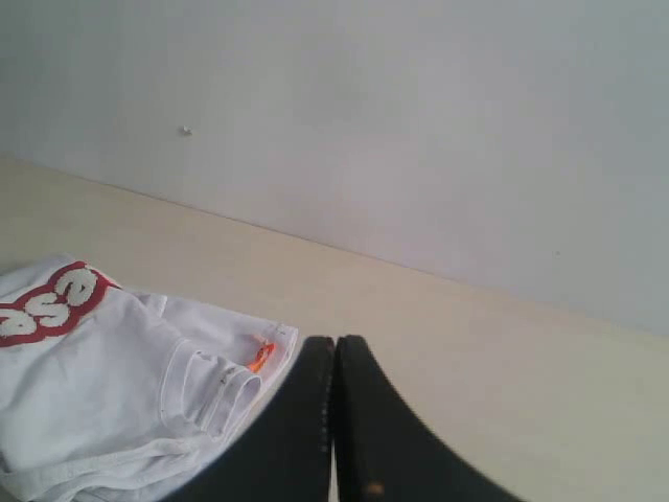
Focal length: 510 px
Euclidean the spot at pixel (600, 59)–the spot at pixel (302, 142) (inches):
14.5
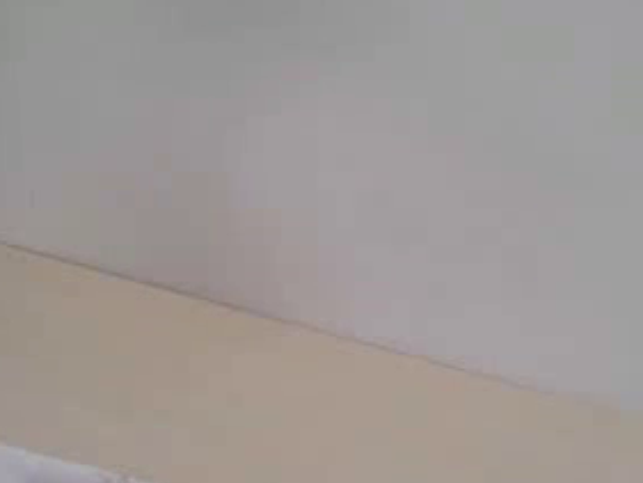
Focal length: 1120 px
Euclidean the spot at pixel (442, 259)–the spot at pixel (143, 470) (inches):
9.3
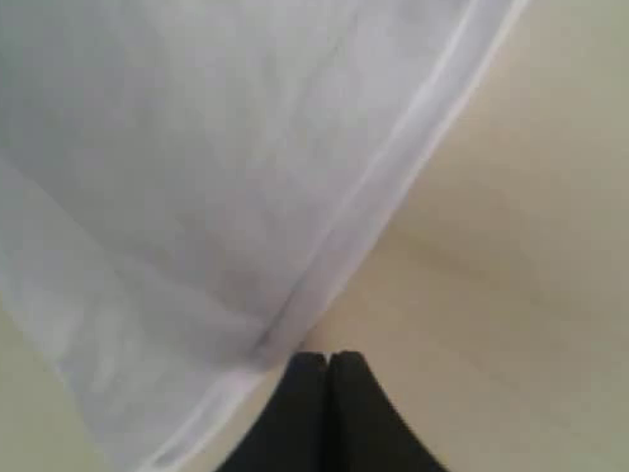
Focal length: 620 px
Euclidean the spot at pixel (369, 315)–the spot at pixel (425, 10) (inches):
2.5
